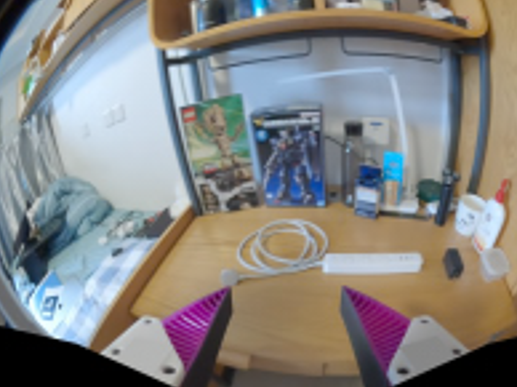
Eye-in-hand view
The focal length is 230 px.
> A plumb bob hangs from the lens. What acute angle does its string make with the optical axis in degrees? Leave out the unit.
62
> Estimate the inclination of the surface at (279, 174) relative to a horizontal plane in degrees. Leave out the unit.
89
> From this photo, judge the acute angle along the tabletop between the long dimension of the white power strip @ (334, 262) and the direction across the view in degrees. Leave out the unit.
16
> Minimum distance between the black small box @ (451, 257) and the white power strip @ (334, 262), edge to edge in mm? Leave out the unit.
57
